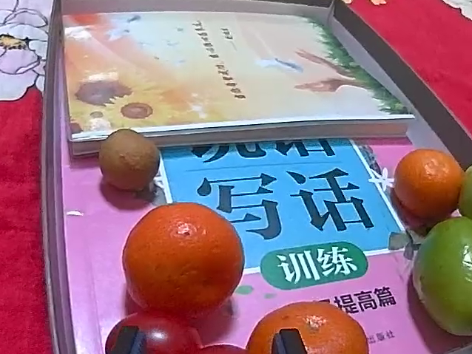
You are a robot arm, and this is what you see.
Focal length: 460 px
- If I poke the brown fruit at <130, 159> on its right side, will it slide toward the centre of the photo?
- No
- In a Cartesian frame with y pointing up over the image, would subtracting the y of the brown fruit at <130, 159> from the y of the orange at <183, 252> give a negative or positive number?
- Negative
